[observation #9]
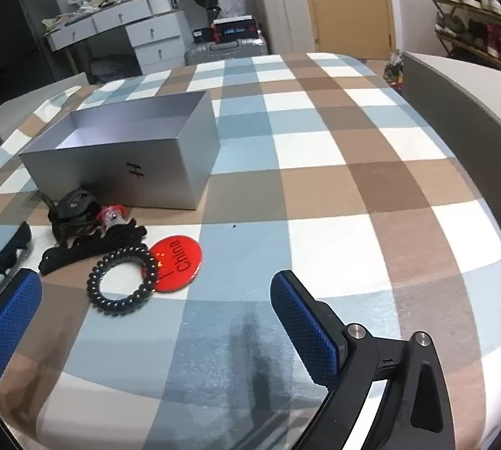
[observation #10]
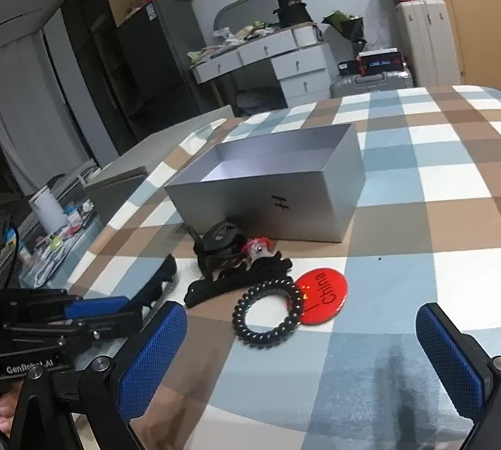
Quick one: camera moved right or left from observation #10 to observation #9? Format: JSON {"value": "right"}
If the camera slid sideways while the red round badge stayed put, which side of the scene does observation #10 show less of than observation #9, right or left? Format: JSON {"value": "right"}
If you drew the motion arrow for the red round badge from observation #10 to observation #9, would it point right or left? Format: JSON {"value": "left"}
